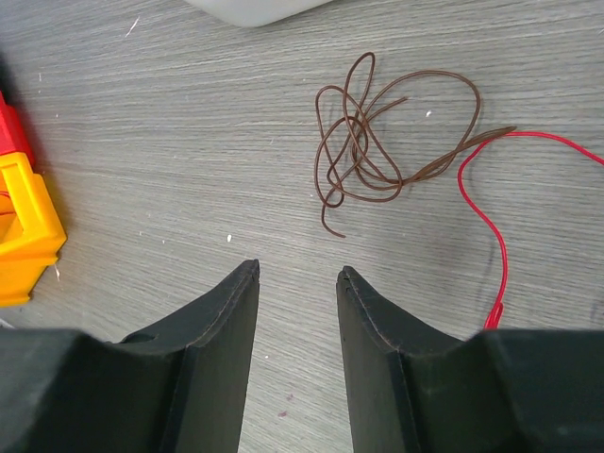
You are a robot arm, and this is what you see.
How far should the hand move laterally to line up with the yellow bin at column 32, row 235? No need to be exact.

11 inches left

What's the approach distance from the fingertips to the yellow bin? No need to be exact.

6 inches

